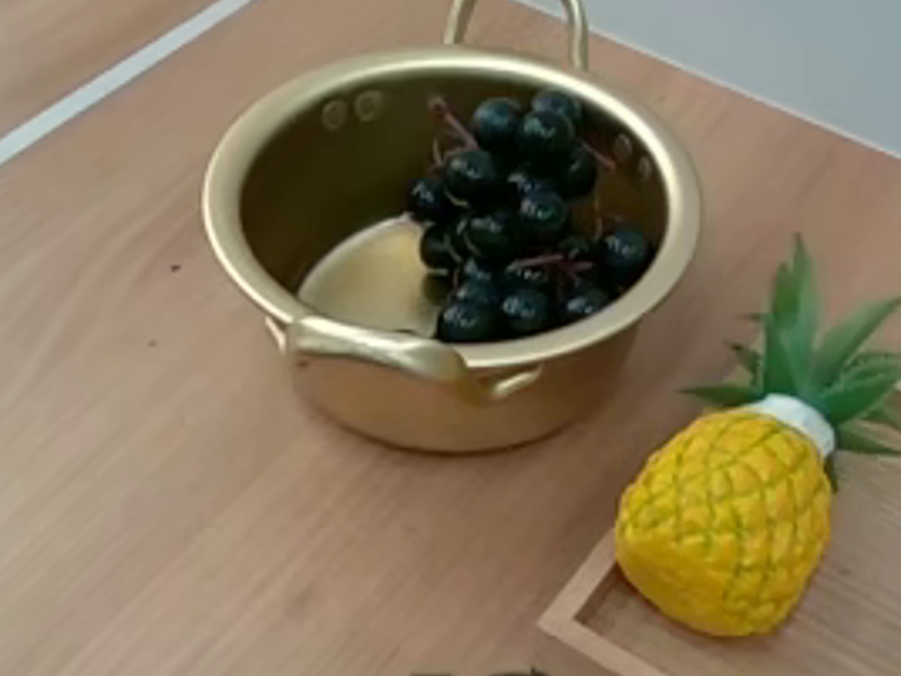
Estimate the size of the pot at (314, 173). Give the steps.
Actual size ≈ 15.8 cm
Edge pixels: (363, 56), (580, 416)
Size in the image = sqrt((580 - 363)^2 + (416 - 56)^2) = 420 px
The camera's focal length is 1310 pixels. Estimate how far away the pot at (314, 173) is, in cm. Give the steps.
Distance = focal length * actual size / size in the image = 1310 * 15.8 / 420 = 49.3 cm
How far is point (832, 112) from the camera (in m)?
0.595
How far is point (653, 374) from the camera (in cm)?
48.8
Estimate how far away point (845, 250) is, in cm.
54.6
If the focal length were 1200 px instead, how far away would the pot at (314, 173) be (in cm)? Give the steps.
Distance = focal length * actual size / size in the image = 1200 * 15.8 / 420 = 45.1 cm
